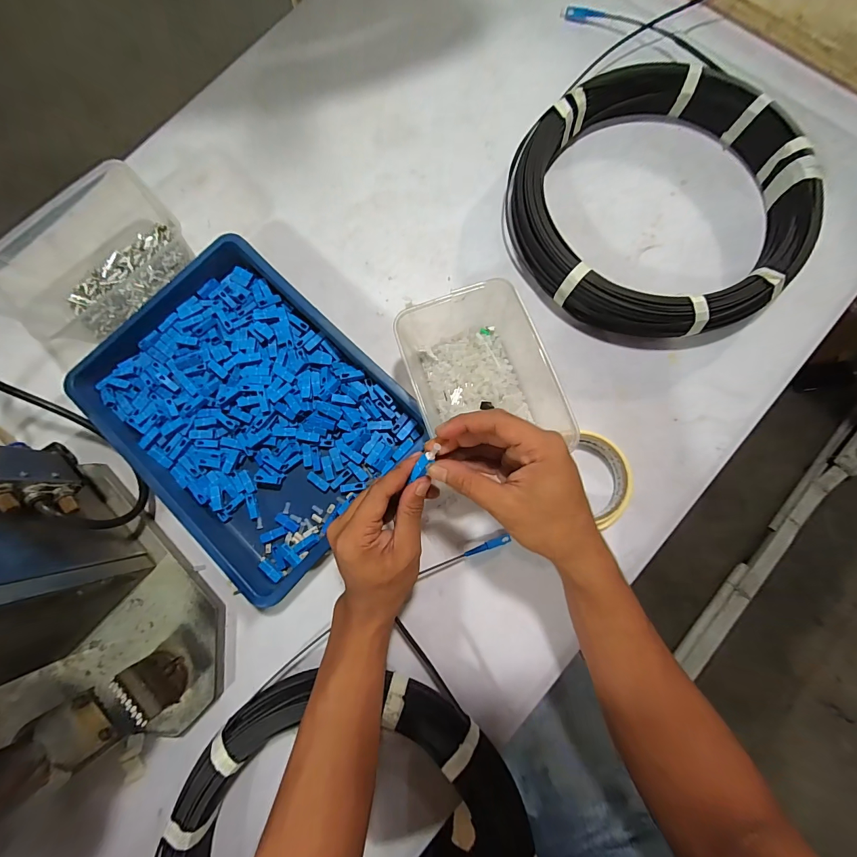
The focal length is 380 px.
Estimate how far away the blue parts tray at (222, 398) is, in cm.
39.0
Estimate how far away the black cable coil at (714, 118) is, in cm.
39.5
